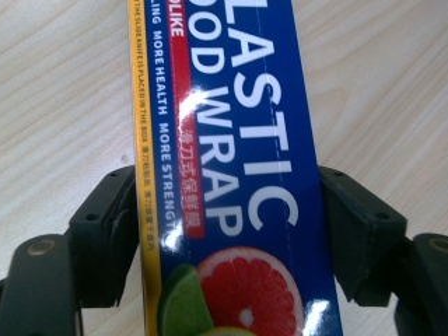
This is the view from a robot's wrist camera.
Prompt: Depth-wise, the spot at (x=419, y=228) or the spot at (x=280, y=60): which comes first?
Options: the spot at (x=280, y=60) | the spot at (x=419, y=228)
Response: the spot at (x=280, y=60)

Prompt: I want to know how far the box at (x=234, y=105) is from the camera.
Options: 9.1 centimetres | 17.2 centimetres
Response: 9.1 centimetres

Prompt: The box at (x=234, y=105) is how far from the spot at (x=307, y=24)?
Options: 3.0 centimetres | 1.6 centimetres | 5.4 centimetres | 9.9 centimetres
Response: 9.9 centimetres

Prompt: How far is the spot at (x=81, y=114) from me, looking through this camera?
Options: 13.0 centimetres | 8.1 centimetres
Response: 13.0 centimetres

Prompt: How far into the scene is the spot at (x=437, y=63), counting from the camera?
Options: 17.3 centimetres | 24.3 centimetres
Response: 17.3 centimetres

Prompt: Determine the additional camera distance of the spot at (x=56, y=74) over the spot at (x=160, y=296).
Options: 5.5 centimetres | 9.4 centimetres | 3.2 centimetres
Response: 5.5 centimetres

